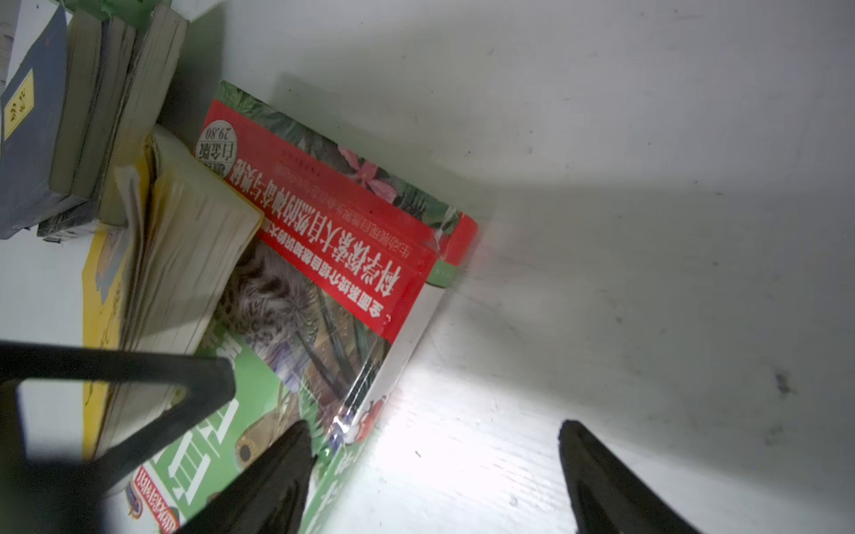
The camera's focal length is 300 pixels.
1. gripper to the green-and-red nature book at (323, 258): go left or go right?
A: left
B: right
A: left
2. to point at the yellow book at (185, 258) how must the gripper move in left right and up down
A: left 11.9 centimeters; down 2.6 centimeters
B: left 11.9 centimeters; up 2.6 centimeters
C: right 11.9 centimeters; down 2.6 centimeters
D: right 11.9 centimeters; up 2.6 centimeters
B: left 11.9 centimeters; up 2.6 centimeters
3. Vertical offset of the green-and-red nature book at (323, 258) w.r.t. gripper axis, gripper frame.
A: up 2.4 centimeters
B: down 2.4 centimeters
A: up 2.4 centimeters
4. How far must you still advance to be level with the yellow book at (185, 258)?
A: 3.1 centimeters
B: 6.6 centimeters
B: 6.6 centimeters
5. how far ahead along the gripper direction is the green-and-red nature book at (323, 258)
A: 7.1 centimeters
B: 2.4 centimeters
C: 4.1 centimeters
A: 7.1 centimeters
